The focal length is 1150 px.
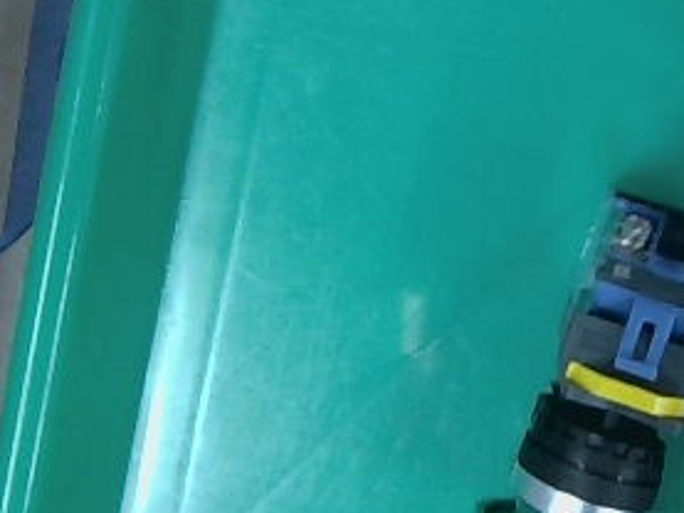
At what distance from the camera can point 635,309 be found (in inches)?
8.59

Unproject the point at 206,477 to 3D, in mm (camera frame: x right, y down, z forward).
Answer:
(-30, 50, 269)

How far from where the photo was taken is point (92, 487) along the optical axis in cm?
26.4

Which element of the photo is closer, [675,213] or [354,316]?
[675,213]

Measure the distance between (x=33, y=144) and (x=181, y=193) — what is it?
0.035 m

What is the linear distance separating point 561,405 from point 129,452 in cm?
10.1

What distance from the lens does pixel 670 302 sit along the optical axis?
217 millimetres

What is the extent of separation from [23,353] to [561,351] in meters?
0.110

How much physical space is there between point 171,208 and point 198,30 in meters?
0.039

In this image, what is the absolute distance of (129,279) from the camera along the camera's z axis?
0.257 m

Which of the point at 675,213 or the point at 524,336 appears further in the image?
the point at 524,336

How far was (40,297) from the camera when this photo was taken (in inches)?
9.63

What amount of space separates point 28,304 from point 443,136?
93 mm

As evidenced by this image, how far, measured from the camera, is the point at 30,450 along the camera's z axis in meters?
0.251

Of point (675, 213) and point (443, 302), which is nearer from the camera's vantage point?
point (675, 213)

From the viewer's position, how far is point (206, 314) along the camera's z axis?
264mm

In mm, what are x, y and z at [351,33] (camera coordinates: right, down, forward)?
(2, -49, 251)

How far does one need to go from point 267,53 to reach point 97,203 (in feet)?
0.158

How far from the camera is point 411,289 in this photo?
0.257 m

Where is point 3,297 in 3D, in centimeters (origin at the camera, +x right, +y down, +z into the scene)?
(-7.5, 0.9, 27.2)

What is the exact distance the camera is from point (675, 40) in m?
0.242
